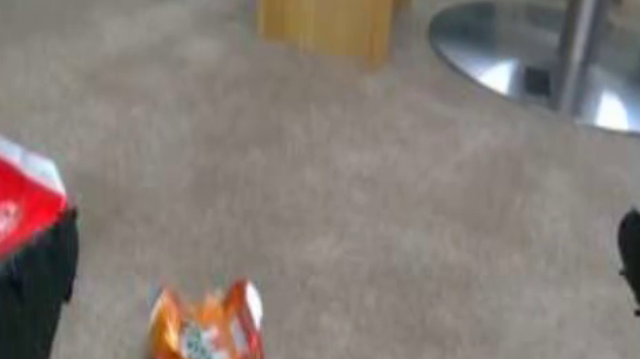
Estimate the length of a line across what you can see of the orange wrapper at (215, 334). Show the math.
Physical span ~ 8.9 cm
Edges: (147, 334), (262, 334)
Span in pixels = 262 - 147 = 115 px
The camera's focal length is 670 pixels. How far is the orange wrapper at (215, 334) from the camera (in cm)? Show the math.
Depth = focal length * physical span / span in pixels = 670 * 8.9 / 115 = 51.9 cm
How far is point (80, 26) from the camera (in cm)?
113.0
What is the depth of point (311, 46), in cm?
114.6
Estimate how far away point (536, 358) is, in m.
0.612
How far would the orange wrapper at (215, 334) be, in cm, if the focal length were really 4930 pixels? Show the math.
Depth = focal length * physical span / span in pixels = 4930 * 8.9 / 115 = 381.5 cm
